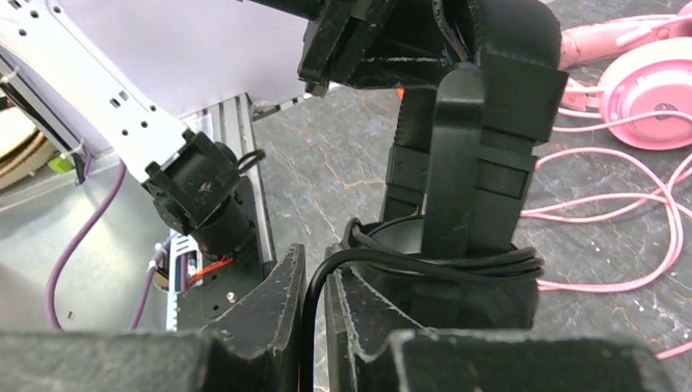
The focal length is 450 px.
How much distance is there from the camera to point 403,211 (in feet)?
0.898

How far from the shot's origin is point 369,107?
63.2 cm

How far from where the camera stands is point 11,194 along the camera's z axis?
73.3cm

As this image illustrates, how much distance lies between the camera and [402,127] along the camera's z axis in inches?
10.92

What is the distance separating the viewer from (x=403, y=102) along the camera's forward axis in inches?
10.73

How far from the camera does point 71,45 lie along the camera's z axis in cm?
37.4

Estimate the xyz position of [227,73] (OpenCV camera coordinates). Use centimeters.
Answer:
(-19.4, -19.9, 72.0)

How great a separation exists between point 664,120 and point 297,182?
1.259ft

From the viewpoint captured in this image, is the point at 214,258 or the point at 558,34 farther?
the point at 214,258

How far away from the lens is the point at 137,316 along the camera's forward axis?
48.7 cm

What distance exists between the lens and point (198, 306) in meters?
0.475

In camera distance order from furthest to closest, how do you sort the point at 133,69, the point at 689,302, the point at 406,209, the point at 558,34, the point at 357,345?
the point at 133,69 → the point at 689,302 → the point at 406,209 → the point at 558,34 → the point at 357,345

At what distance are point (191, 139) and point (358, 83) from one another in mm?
237

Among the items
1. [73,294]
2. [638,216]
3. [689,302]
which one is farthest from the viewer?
[73,294]

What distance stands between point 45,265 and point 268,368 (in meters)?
0.675

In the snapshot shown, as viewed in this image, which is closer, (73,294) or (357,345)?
(357,345)

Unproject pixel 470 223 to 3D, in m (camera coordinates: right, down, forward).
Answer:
(0.039, 0.009, 0.145)

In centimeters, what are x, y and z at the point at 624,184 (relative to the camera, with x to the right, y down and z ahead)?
(26.8, -1.1, 44.6)

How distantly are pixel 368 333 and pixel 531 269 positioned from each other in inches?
3.69

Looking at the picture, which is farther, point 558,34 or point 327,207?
point 327,207

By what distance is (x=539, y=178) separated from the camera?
0.478 meters

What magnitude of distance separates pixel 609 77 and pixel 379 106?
0.277 m

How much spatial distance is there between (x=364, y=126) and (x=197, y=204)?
26.9cm
